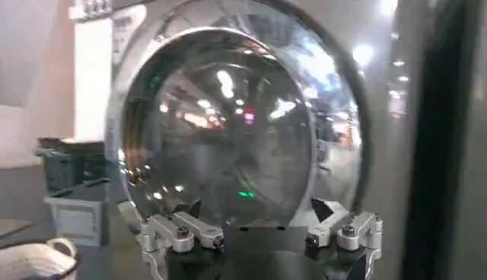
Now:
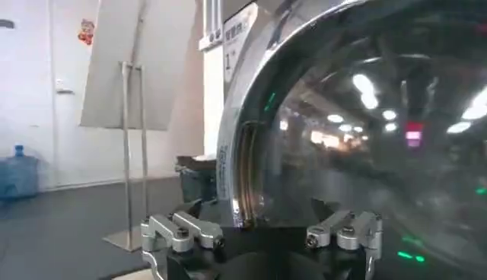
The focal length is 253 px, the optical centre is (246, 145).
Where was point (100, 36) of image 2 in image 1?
out of view
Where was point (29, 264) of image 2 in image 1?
out of view
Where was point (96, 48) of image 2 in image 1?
out of view
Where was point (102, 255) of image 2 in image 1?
out of view
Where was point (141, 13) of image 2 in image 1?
out of view
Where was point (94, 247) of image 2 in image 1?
out of view
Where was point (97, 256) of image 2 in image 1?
out of view
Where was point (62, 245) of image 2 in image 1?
out of view
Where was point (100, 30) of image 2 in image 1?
out of view
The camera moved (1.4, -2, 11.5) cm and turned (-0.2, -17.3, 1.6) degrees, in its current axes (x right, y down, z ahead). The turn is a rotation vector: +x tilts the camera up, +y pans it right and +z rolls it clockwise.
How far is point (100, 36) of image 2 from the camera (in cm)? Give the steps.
In image 1: out of view, so can't triangulate
Estimated depth ≈ 124.4 cm
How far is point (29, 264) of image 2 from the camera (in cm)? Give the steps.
In image 1: out of view, so can't triangulate
Estimated depth ≈ 125.8 cm
